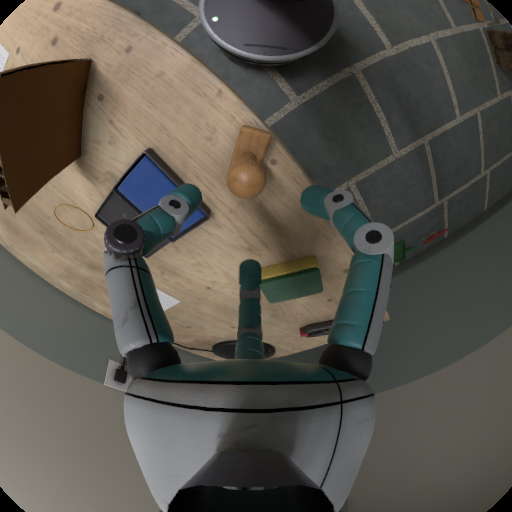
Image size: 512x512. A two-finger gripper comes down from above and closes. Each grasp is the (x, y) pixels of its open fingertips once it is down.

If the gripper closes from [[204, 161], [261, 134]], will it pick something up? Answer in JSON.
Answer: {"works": false, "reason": "slips"}

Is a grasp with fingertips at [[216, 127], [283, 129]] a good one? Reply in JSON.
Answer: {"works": false, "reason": "misses"}

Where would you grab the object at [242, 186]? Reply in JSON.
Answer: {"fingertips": [[216, 168], [277, 171]]}

